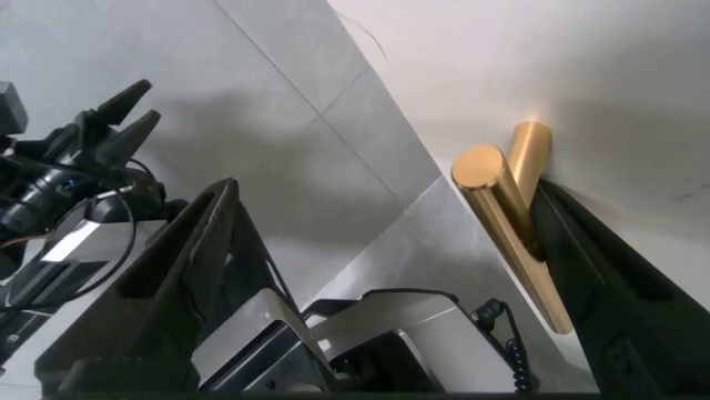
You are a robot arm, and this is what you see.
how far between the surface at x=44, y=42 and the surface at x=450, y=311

approximately 79.7 centimetres

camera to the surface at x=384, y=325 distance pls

approximately 69.7 centimetres

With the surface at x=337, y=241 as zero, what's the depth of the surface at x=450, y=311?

approximately -38.4 centimetres

